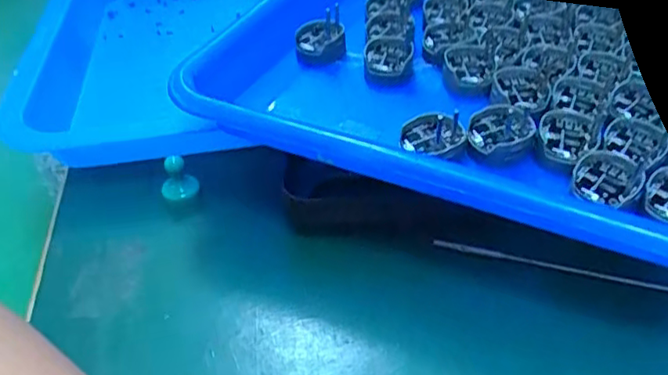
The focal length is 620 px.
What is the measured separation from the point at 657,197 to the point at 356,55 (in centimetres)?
16.8

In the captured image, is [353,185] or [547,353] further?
[353,185]

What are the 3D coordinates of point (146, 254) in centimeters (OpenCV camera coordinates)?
(-8.4, 3.0, 27.6)

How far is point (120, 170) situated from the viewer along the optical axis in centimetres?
33.4

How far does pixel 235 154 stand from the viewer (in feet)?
1.105

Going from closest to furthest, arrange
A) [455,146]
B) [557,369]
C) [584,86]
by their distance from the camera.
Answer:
[557,369]
[455,146]
[584,86]

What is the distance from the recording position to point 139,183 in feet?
1.041

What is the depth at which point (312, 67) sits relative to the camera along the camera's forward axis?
33.2cm

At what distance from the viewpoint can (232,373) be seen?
8.93 inches

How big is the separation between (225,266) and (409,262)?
8.1 cm

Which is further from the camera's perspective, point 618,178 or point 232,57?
point 232,57

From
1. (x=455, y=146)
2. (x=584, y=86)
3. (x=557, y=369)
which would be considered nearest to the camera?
(x=557, y=369)

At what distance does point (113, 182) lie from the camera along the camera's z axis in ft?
1.064

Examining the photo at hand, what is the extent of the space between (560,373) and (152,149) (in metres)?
0.214

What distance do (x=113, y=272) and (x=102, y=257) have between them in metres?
0.014

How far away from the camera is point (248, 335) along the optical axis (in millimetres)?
237

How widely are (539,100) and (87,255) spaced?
220 mm

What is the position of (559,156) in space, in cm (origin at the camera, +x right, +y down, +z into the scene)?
(9.4, -1.3, 25.8)

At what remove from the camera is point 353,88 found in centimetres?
31.6

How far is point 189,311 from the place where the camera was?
0.819 ft

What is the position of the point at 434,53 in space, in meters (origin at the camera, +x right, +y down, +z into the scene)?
(0.052, -0.069, 0.321)

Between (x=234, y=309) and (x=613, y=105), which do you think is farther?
(x=613, y=105)

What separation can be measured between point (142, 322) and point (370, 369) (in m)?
0.092
